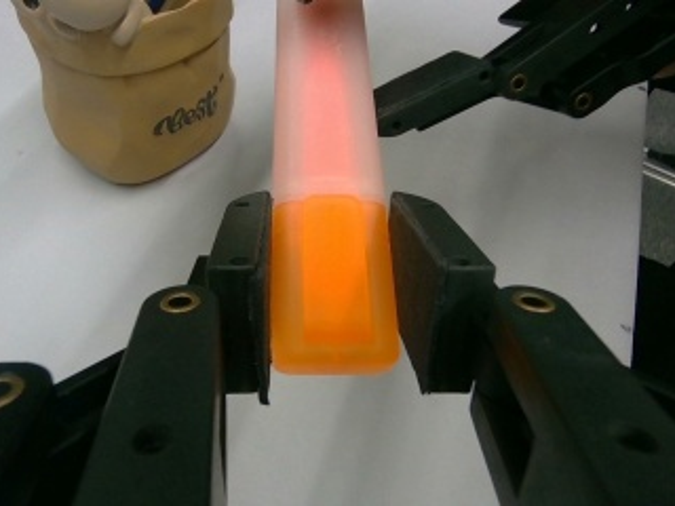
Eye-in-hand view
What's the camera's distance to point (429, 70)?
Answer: approx. 141 millimetres
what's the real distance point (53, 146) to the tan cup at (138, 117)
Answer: approx. 69 millimetres
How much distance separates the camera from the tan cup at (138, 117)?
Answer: approx. 172 millimetres
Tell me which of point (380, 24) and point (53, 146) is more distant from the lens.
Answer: point (380, 24)
